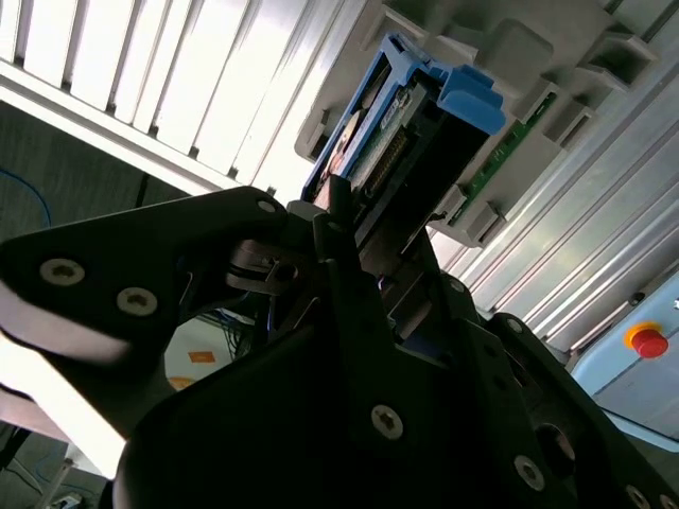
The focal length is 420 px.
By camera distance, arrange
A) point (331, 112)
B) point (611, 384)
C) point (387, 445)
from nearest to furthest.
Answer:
point (387, 445) → point (331, 112) → point (611, 384)

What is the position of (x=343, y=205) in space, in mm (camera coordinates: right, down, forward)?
(2, -14, 130)

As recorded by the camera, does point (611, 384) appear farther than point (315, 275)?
Yes

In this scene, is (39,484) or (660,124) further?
(39,484)

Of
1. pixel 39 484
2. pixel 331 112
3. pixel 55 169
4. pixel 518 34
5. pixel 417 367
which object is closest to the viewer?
pixel 417 367

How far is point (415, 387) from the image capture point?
80mm

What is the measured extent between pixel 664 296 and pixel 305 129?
0.381 m

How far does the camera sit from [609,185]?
0.389m

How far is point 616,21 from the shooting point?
31.5 cm

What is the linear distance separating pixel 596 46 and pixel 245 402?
376 millimetres

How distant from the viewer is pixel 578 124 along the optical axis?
0.336 m

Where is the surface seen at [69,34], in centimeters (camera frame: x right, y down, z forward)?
(-22.2, -18.0, 34.3)

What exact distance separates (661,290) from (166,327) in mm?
482

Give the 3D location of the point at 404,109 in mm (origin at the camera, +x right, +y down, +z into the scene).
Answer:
(22, -47, 139)

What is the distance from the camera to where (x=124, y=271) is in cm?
7.4

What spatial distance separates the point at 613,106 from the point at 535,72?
0.651ft

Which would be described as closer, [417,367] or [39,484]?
[417,367]

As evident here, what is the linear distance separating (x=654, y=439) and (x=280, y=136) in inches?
22.74

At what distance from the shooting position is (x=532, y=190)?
0.394 meters

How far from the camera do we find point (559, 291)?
1.486 ft

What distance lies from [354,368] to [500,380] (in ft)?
0.109

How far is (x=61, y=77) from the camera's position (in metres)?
0.360

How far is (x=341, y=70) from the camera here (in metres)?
0.341
